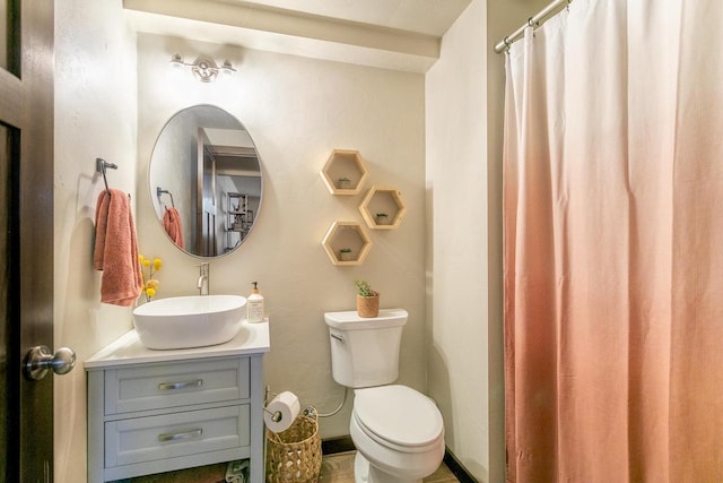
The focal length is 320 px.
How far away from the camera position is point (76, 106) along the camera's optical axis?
1.05 meters

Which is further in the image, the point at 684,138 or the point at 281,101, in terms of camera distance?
the point at 281,101

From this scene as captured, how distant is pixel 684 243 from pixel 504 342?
0.77 metres

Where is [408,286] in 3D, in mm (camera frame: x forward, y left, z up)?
(2002, -295, -284)

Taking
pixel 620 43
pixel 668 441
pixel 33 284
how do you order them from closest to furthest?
1. pixel 33 284
2. pixel 668 441
3. pixel 620 43

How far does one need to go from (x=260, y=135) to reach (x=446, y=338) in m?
1.54

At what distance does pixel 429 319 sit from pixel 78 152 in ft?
5.99

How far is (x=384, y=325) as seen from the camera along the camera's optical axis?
1736 millimetres

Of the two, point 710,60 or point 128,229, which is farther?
point 128,229

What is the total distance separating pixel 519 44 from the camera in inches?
51.5

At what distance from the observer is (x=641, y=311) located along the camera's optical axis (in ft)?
3.02

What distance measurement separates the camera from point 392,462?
1.25 meters

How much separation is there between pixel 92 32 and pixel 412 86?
158 centimetres

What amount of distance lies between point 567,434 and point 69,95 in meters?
1.99

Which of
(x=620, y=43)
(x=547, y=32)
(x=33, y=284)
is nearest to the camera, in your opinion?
(x=33, y=284)

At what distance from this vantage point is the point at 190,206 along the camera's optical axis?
1.70m

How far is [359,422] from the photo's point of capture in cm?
140

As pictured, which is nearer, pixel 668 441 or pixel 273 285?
pixel 668 441

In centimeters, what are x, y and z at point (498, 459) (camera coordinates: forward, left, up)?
(145, -62, -99)

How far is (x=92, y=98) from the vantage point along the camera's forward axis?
115cm

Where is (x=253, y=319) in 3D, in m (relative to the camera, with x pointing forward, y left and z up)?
(1.62, 0.55, -0.40)

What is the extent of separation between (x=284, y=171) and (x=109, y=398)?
126 centimetres

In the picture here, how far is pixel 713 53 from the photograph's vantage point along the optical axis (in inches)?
29.7
